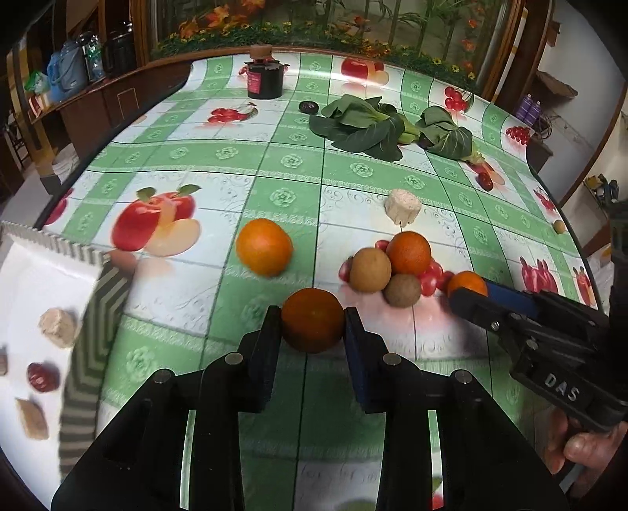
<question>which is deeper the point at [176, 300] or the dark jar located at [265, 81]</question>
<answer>the dark jar located at [265, 81]</answer>
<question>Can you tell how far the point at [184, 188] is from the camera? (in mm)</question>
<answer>188 millimetres</answer>
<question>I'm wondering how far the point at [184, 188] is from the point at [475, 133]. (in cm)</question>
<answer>52.3 centimetres</answer>
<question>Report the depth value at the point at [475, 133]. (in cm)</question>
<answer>36.8 centimetres</answer>
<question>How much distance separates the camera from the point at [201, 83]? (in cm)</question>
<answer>35.7 centimetres</answer>
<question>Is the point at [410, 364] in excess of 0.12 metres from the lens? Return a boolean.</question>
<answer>false</answer>
